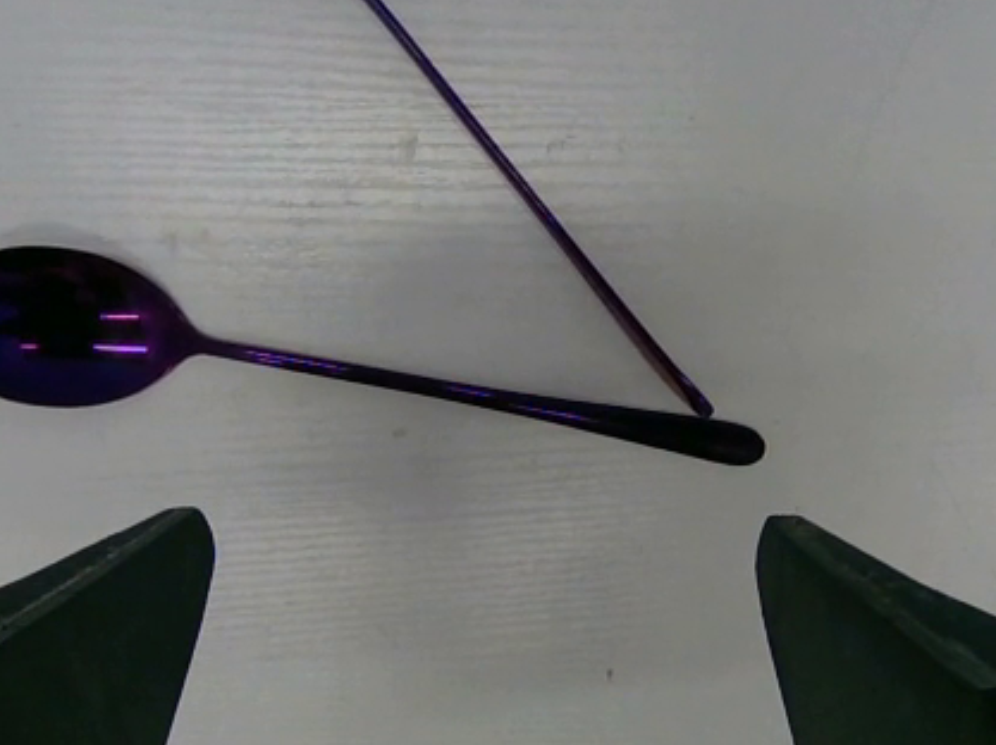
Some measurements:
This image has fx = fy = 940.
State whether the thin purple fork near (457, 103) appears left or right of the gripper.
Should be left.

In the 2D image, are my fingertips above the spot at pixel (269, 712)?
Yes.

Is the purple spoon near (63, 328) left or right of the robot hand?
Looks like left.

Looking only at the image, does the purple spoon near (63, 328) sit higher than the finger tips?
Yes.

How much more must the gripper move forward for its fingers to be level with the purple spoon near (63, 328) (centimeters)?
About 7.2 centimeters along the axis.

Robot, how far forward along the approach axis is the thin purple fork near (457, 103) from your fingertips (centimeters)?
12.6 centimeters forward.

